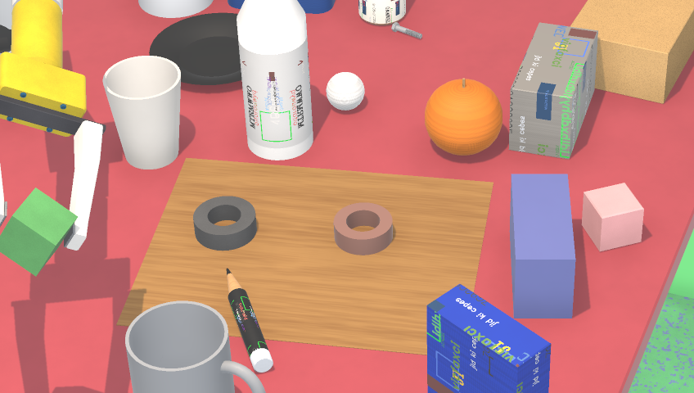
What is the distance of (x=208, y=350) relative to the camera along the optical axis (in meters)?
1.426

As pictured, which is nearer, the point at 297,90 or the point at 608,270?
the point at 608,270

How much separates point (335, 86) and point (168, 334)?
0.427m

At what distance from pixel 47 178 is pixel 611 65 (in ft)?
1.930

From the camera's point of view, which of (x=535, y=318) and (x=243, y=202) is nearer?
(x=535, y=318)

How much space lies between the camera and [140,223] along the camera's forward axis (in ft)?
5.393

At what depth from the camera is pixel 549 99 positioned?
5.449ft

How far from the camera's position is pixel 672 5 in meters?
1.799

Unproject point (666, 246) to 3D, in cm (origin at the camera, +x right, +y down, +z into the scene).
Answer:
(29.7, 4.7, 158.7)

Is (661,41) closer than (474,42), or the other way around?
(661,41)

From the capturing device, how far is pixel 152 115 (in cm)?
166.1

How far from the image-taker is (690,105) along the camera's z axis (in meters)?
1.763

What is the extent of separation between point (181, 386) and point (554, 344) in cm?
34.3

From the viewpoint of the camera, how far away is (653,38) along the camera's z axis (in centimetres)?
175.0

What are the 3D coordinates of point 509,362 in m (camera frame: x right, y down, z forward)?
(0.117, 0.119, 1.232)

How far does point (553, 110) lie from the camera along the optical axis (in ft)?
5.469

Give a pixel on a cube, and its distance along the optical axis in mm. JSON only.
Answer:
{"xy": [612, 217], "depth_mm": 1562}

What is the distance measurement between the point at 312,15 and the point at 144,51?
0.194 metres
